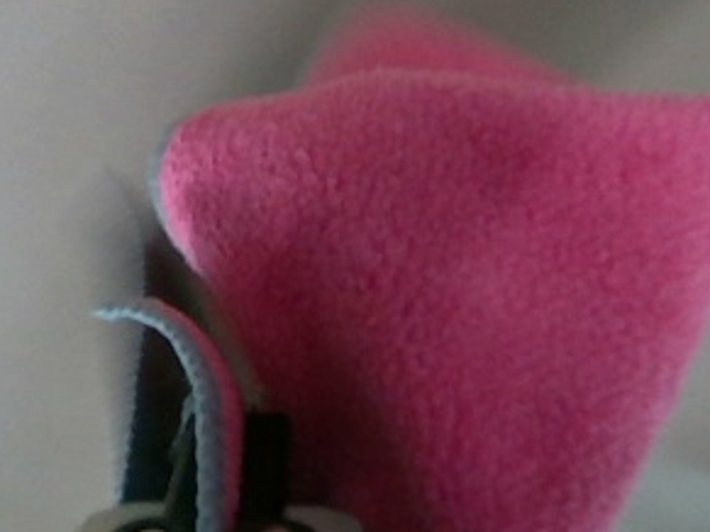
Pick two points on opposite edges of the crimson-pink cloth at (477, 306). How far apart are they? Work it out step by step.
Physical span: about 9.3 cm
Opposite edges: (164, 220), (688, 365)
Span in the image = sqrt((688 - 164)^2 + (365 - 220)^2) = 544 px
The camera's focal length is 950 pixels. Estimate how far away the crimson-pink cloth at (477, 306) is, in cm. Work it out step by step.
Distance = focal length * physical span / span in the image = 950 * 9.3 / 544 = 16.2 cm
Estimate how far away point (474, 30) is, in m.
0.420
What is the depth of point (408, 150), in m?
0.169
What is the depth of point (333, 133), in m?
0.172
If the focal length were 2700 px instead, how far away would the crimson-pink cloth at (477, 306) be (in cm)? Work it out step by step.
Distance = focal length * physical span / span in the image = 2700 * 9.3 / 544 = 46.2 cm
